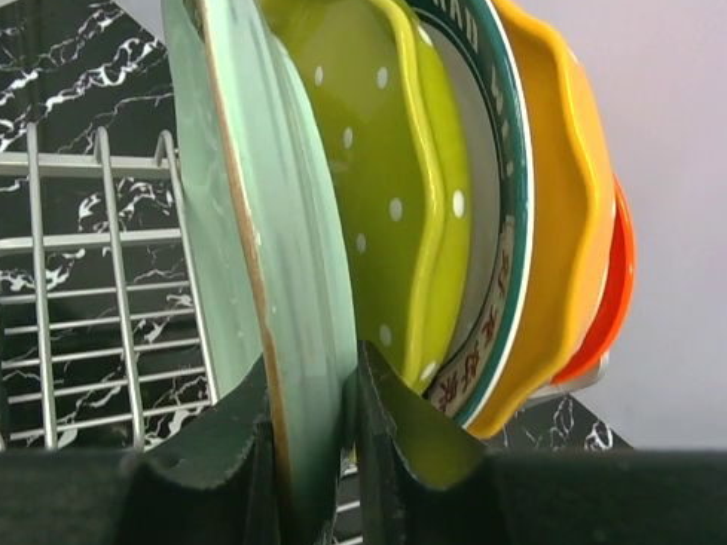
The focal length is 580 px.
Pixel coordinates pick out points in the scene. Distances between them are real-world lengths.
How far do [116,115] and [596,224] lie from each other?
0.486 m

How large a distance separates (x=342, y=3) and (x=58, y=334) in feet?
1.147

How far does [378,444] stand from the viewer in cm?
8.2

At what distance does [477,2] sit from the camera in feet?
0.527

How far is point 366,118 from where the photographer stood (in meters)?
0.183

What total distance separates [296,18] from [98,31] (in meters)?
0.441

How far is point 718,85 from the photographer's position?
14.07 inches

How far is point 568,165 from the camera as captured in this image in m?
0.180

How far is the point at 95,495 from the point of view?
0.104 feet

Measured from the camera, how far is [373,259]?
177mm

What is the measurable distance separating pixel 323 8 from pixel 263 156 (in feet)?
0.457

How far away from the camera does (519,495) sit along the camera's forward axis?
3.3 cm

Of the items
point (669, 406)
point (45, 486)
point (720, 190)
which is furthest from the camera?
point (669, 406)

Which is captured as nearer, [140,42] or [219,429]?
[219,429]

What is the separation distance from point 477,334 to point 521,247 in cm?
3.2

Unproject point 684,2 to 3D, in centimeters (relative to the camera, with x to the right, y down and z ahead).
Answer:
(18.2, -15.4, 33.9)

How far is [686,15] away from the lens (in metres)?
0.343

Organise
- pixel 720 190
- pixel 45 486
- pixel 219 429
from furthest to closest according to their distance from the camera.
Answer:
pixel 720 190 → pixel 219 429 → pixel 45 486

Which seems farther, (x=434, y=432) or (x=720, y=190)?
(x=720, y=190)

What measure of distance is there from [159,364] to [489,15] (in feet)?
1.238

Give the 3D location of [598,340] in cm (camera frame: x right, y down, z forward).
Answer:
(11.0, 3.2, 28.0)

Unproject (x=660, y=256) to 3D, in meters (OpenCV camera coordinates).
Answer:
(0.225, -0.012, 0.452)

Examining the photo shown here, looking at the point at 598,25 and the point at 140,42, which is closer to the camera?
the point at 598,25
